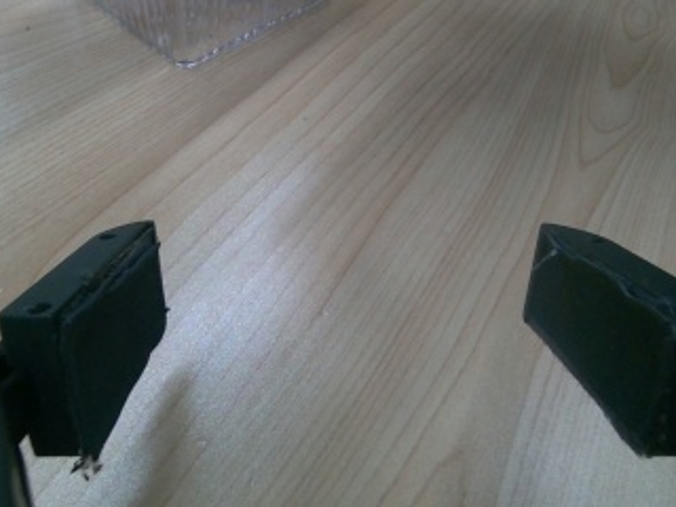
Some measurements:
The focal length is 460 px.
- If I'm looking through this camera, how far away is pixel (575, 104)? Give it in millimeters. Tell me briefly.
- In camera coordinates, pixel (575, 104) has a depth of 226 millimeters.
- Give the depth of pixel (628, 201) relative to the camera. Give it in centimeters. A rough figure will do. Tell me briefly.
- Measured from the camera, pixel (628, 201) is 20 centimeters away.
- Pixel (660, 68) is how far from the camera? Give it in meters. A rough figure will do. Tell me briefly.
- The range from the camera to pixel (660, 68) is 0.26 meters.
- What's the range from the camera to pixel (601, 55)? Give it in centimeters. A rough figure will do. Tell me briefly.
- From where the picture was taken, pixel (601, 55) is about 26 centimeters away.
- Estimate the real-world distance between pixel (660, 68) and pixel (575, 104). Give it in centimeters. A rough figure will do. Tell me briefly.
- The real-world distance between pixel (660, 68) and pixel (575, 104) is approximately 8 centimeters.
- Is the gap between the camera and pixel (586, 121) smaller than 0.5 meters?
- Yes
